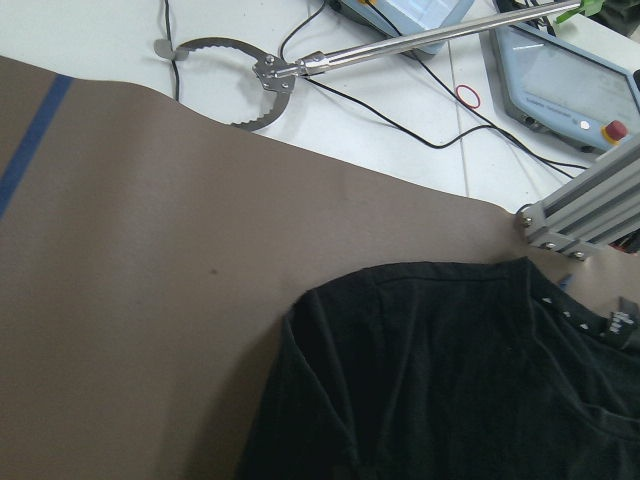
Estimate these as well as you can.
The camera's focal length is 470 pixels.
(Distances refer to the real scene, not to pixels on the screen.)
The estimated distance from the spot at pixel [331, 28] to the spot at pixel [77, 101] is 0.410 m.
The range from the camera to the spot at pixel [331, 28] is 0.614 m.
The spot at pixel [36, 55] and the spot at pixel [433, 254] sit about 0.398 m from each other.
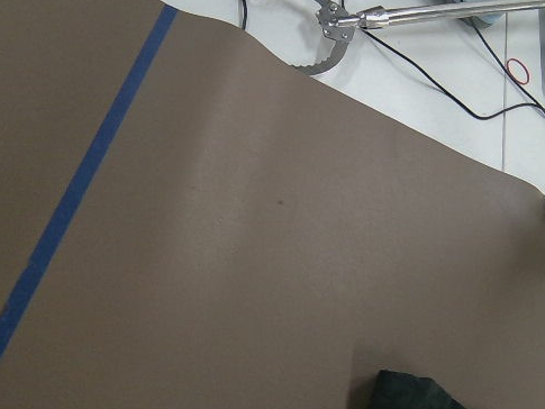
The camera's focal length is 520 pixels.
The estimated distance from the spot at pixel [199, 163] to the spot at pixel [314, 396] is 0.163 m.
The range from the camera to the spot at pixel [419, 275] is 0.380 m.
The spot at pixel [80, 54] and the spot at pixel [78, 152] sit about 0.071 m from each other.
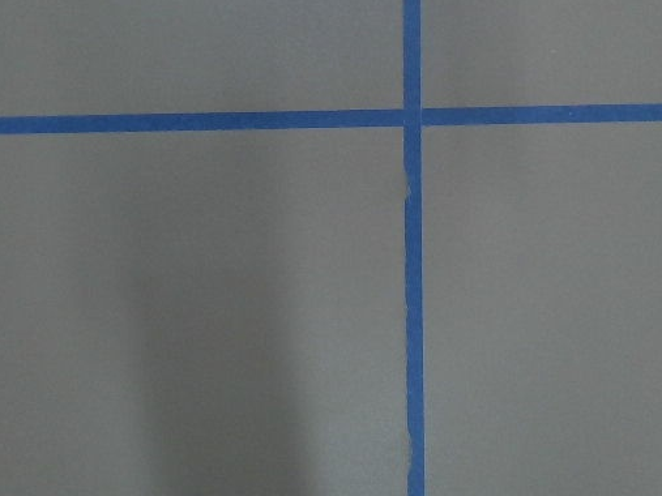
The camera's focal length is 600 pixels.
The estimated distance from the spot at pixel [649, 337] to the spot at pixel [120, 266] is 0.311 m.
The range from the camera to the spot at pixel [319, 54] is 0.343 m.
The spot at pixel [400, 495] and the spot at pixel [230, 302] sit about 0.152 m from each other.
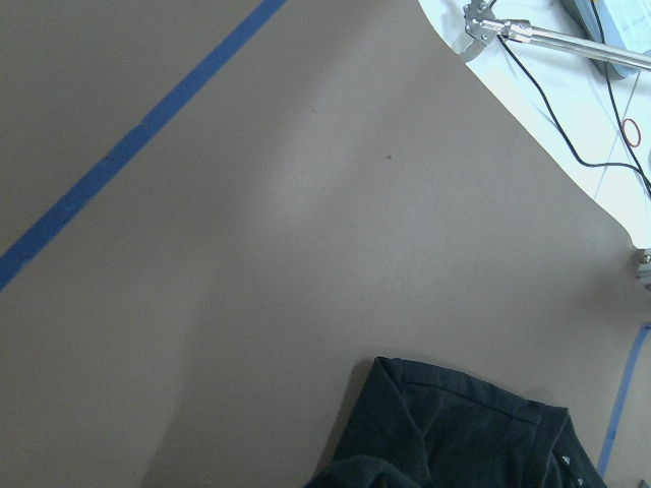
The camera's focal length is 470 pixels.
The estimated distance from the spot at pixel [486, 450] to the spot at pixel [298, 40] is 0.293 m.
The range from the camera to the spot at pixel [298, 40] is 0.303 m.
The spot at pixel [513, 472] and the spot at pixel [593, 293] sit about 0.166 m from each other.
